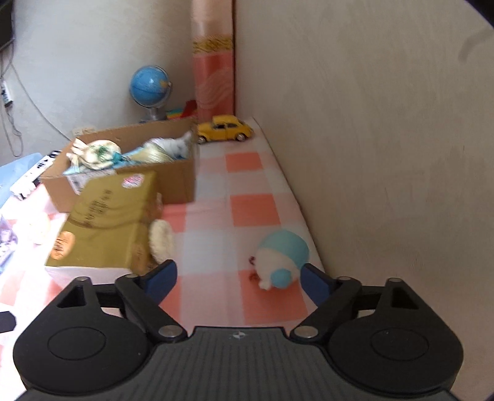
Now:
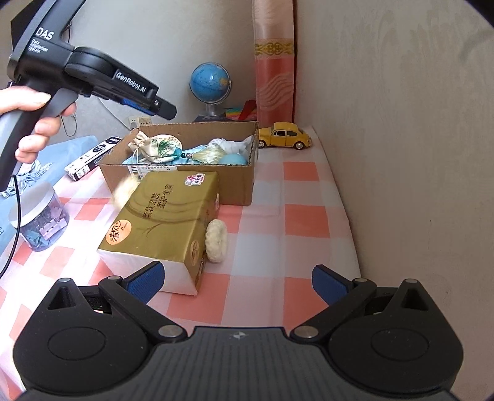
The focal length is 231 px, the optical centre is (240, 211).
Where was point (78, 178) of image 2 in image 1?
[24, 197]
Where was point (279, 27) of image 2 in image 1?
[218, 23]
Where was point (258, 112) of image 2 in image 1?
[199, 111]
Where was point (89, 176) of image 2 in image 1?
[34, 194]
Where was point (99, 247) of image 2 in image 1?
[46, 264]
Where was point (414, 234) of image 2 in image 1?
[370, 207]
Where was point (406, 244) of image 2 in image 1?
[363, 218]
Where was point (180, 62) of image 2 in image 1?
[120, 68]
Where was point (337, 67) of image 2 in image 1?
[275, 54]
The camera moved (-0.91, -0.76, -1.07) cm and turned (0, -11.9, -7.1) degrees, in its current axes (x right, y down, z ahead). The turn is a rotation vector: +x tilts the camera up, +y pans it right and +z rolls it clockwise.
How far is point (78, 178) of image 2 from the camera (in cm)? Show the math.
Match in image 1: (24, 197)
Lens distortion: too large to triangulate
Depth ≈ 40.4 cm
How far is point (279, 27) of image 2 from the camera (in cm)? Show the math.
Match in image 1: (218, 23)
Lens distortion: too large to triangulate
Depth ≈ 60.6 cm
